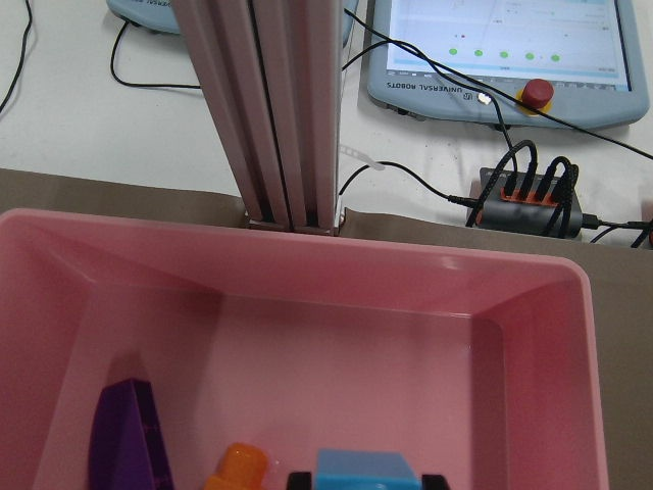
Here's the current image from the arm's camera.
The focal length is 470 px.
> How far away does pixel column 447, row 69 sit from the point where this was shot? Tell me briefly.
About 51.5 cm.
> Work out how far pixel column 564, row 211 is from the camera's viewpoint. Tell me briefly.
I'd estimate 38.5 cm.
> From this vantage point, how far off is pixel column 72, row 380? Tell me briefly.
Roughly 32.2 cm.
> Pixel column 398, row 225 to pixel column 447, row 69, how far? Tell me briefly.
It's about 24.4 cm.
